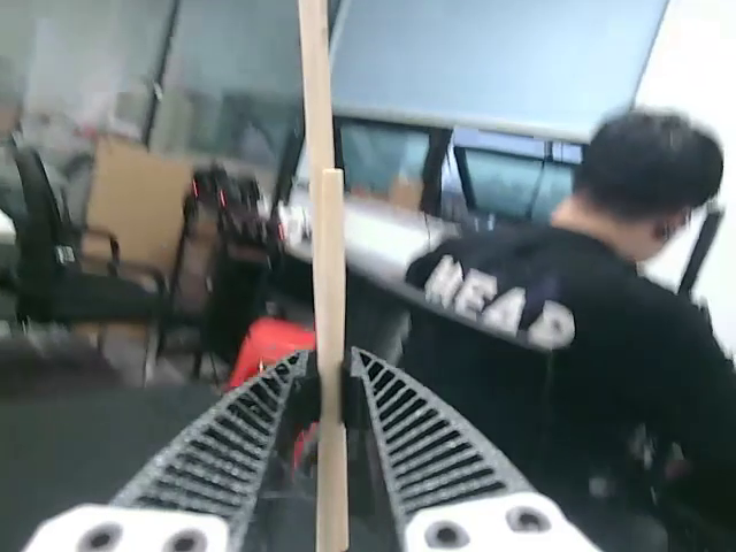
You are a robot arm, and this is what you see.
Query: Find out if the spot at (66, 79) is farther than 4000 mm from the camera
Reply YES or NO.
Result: NO
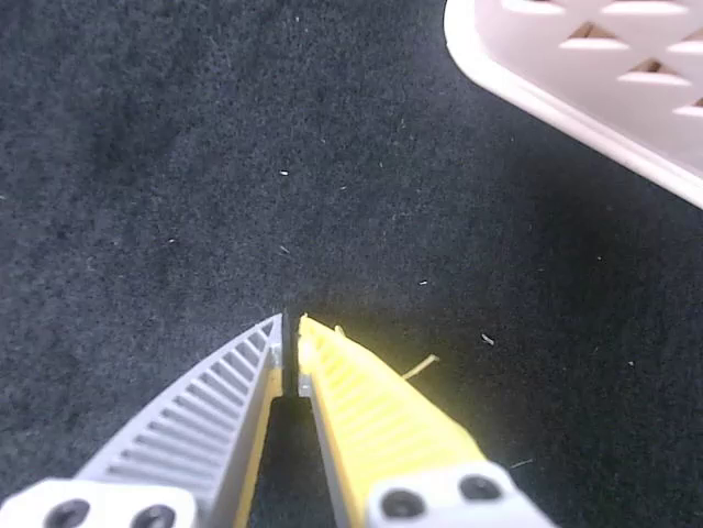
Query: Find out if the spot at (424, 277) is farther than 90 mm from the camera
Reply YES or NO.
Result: YES
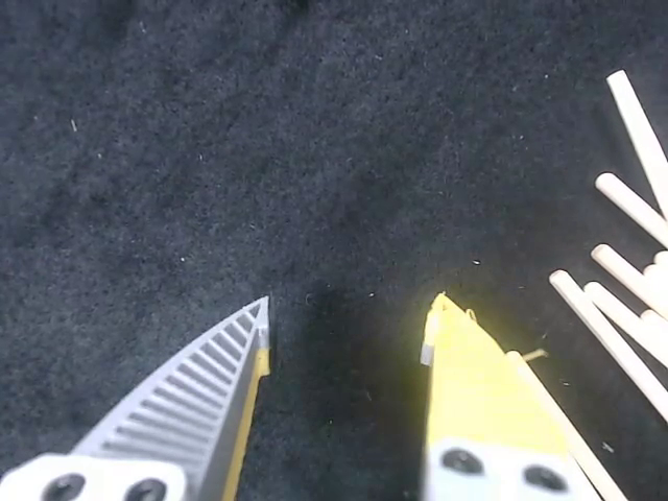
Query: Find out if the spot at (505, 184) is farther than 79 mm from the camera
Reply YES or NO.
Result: YES
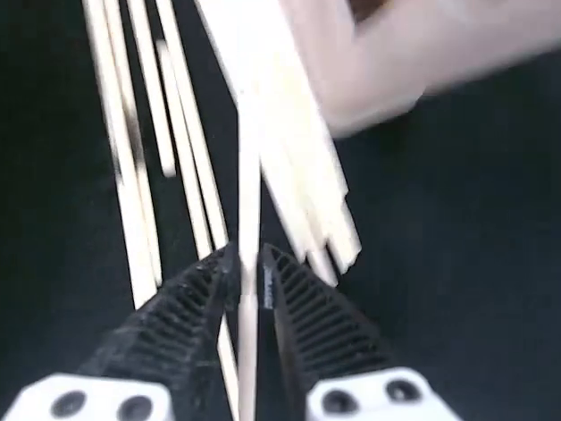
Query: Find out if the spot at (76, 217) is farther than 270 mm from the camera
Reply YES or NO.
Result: NO
